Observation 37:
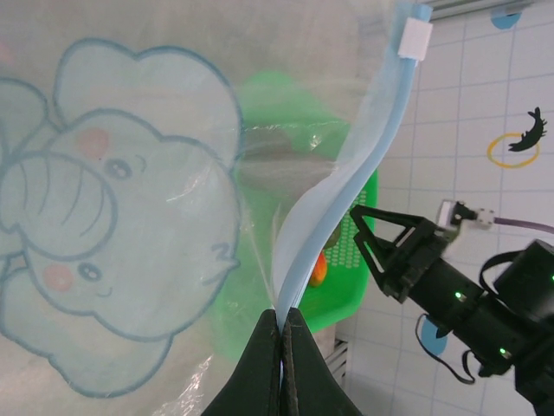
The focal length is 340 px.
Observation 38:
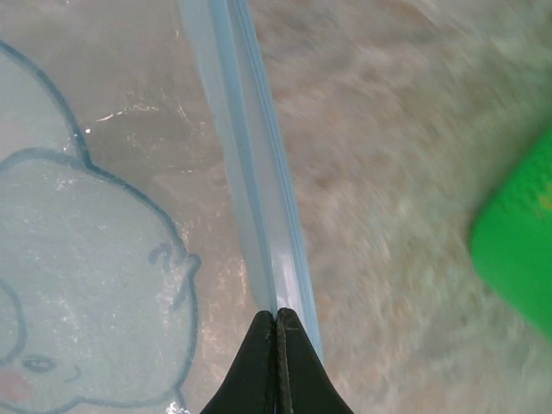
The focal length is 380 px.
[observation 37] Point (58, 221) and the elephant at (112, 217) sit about 4.0 centimeters from each other.
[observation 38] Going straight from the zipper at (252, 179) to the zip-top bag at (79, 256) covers 8.8 centimeters.
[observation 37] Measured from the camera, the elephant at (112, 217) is 28.8 centimeters away.
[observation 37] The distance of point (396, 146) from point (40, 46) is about 67.2 centimeters.
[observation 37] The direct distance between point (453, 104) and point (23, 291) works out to 75.7 centimeters.
